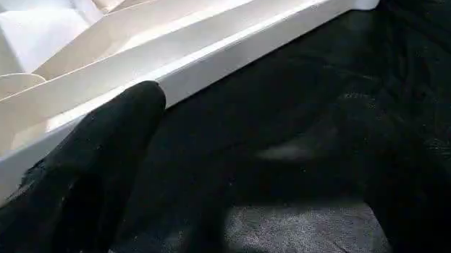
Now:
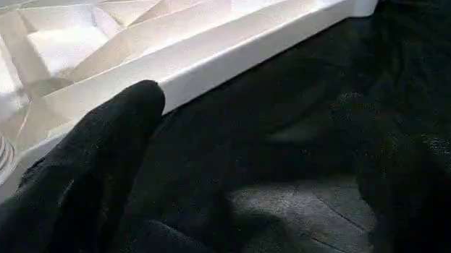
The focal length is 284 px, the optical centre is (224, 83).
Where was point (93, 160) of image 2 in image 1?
on the gripper
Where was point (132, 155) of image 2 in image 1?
on the gripper
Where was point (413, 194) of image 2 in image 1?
on the gripper
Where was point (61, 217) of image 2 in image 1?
on the gripper
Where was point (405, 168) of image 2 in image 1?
on the gripper
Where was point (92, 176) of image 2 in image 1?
on the gripper
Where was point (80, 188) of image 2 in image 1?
on the gripper
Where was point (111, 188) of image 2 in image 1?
on the gripper
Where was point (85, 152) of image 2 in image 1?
on the gripper
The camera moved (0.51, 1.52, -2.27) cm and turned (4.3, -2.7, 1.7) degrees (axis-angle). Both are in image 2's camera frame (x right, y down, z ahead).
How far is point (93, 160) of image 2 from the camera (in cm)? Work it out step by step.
Same point in image 1: it moves with the camera, so can't triangulate
Depth by eye ≈ 6.5 cm
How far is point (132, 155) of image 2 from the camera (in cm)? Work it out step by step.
Same point in image 1: it moves with the camera, so can't triangulate
Depth by eye ≈ 7.9 cm
